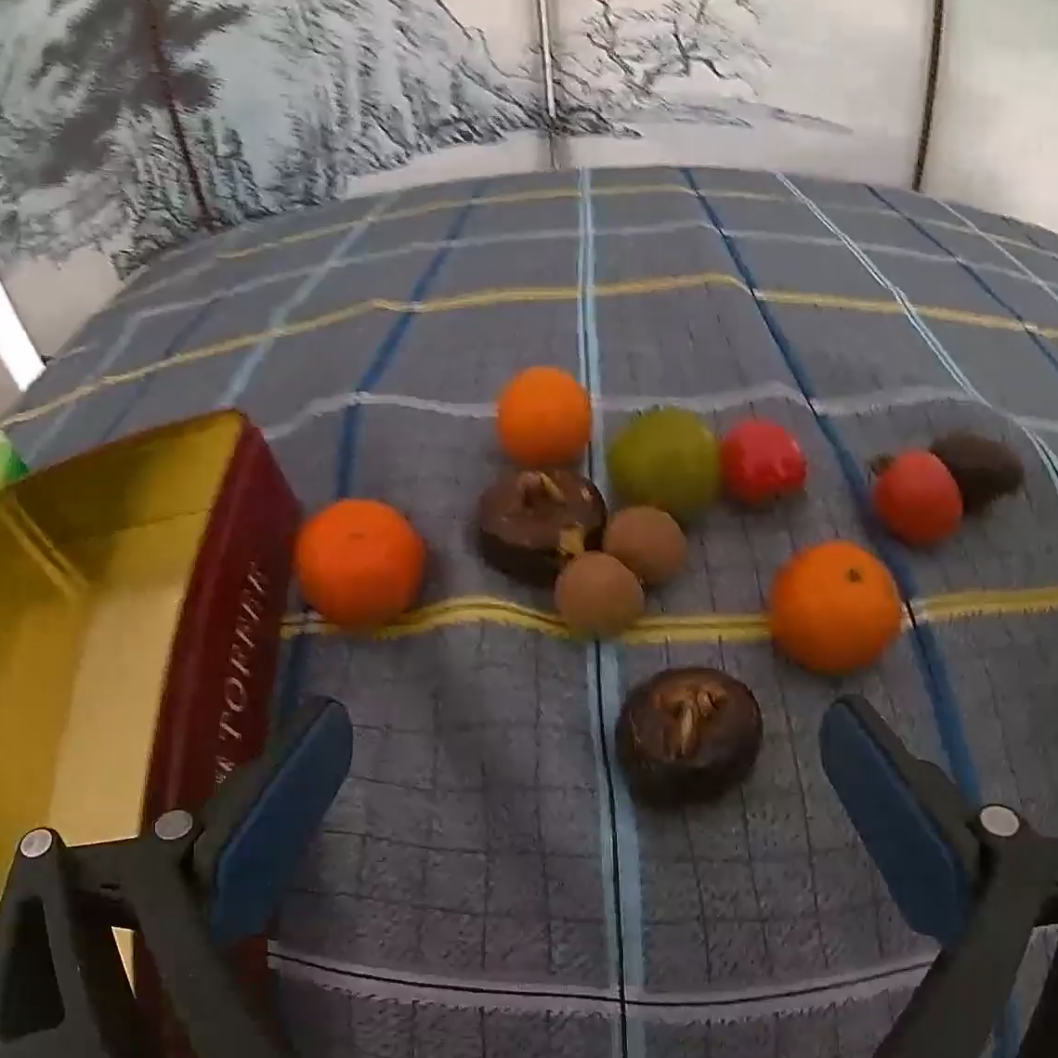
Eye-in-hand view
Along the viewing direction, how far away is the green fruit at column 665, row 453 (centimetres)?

17.9 centimetres

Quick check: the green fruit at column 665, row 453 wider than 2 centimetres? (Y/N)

Y

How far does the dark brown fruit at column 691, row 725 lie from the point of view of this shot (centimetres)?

12.8 centimetres

